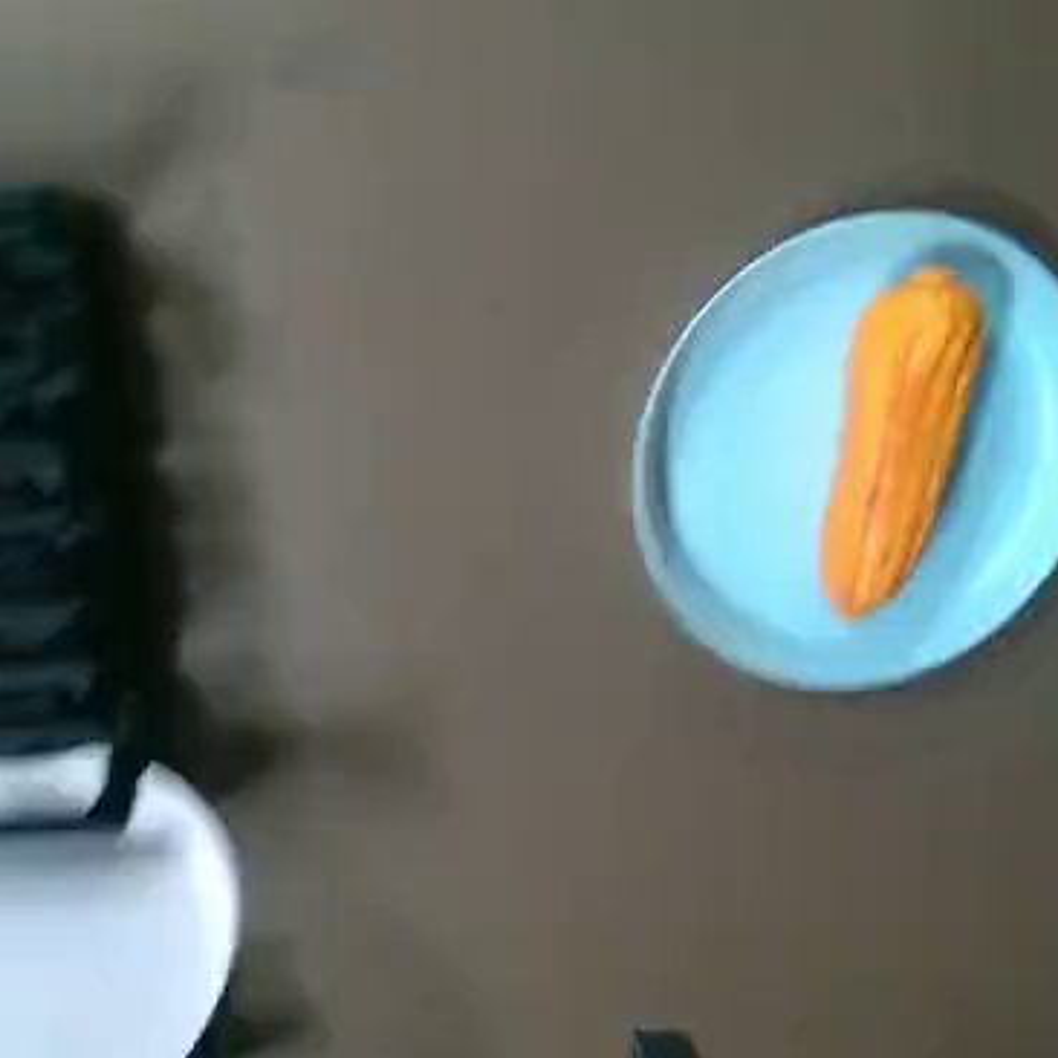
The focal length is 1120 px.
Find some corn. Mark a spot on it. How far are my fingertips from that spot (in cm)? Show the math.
Where the fingertips would meet: pixel (309, 1041), depth ~ 15.6 cm
Corn: pixel (903, 437), depth ~ 41.2 cm
Ahead = object depth - fingertip depth = 41.2 - 15.6 = 25.6 cm
Right of the fingertips ~ 20.6 cm
Down from the fingertips ~ -13.3 cm
Straight-line distance = sqrt(ahead**2 + right**2 + down**2) = sqrt(25.6**2 + 20.6**2 + (-13.3)**2) = 35.4 cm
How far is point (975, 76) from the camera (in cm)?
41.1
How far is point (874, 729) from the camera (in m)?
0.495
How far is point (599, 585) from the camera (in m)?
0.469
